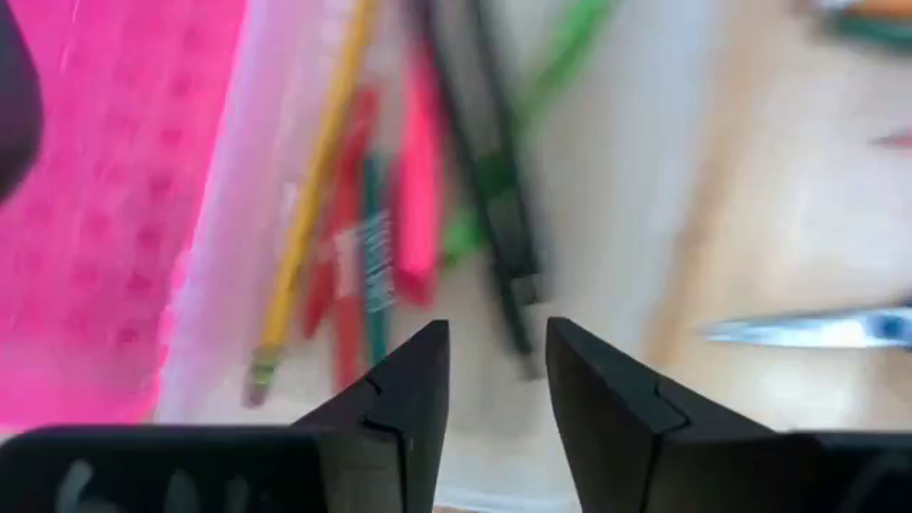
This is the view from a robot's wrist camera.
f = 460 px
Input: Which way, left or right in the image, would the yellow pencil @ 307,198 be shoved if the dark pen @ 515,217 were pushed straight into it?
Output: left
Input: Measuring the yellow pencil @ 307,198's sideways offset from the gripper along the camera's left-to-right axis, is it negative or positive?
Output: negative
